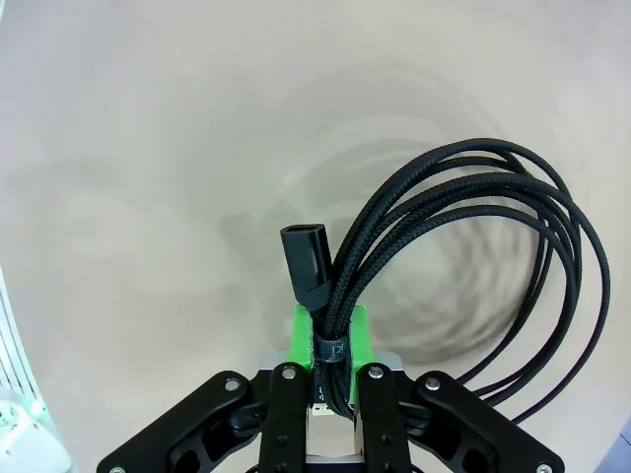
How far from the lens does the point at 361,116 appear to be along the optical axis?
0.166 metres

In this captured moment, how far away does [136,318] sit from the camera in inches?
7.67

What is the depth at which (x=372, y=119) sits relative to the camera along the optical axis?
0.547 ft

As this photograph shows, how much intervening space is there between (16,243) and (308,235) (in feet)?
0.682

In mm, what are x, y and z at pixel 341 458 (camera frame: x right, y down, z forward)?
(6, 51, 74)

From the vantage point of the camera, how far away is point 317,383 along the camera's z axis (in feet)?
0.464

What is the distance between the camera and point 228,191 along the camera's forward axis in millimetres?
175

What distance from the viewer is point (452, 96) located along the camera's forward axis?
163mm

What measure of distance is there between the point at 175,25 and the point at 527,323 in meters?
0.274

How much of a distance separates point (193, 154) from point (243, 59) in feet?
0.177

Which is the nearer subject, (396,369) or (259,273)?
(396,369)

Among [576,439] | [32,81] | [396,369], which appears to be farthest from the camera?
[576,439]

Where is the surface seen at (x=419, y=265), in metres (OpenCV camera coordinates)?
(0.056, 0.012, 0.188)

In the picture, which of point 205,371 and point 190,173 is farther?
point 205,371

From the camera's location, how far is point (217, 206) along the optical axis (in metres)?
0.177

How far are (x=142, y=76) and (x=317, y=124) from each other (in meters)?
0.097

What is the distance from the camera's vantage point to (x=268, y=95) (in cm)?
16.2

